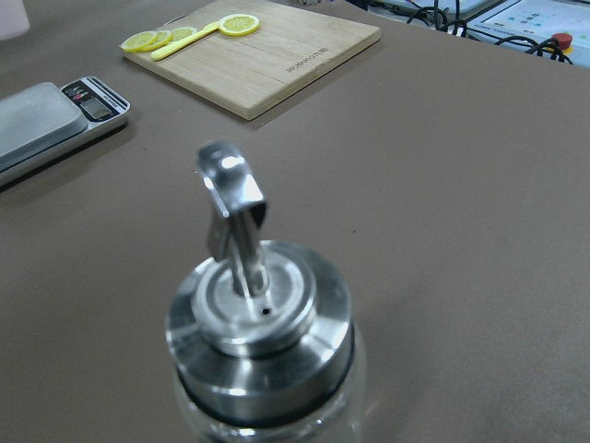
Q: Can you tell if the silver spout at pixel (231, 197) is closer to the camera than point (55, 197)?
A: Yep
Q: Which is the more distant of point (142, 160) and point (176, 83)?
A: Point (176, 83)
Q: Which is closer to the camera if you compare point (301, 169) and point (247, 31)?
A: Point (301, 169)
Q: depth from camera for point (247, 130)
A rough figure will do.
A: 478 millimeters
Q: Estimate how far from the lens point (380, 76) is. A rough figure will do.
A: 518 millimeters
